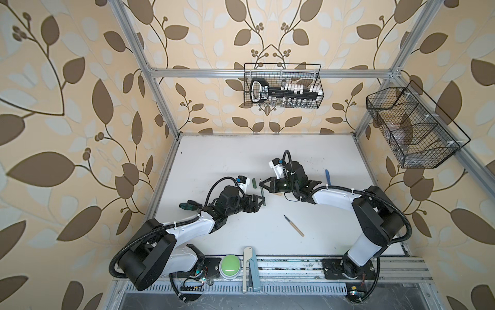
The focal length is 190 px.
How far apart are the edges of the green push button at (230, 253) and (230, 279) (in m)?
0.09
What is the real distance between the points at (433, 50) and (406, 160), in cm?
45.7
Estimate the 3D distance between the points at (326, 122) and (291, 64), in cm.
45.1
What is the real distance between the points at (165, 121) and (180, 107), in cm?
13.4
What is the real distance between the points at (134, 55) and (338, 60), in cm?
93.7
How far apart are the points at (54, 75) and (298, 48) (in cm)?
86.1
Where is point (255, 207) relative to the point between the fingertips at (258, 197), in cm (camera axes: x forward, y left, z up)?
-9.6, 1.3, -1.8
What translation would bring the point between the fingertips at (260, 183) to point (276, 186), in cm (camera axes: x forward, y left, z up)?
-8.4, -6.7, 0.2
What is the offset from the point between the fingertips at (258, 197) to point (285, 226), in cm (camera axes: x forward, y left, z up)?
0.8, -12.1, -13.6
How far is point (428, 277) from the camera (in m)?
0.74
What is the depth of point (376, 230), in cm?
46.2
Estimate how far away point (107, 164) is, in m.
0.71
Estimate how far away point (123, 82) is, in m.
0.79
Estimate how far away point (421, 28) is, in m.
0.76
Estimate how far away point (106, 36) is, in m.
0.70
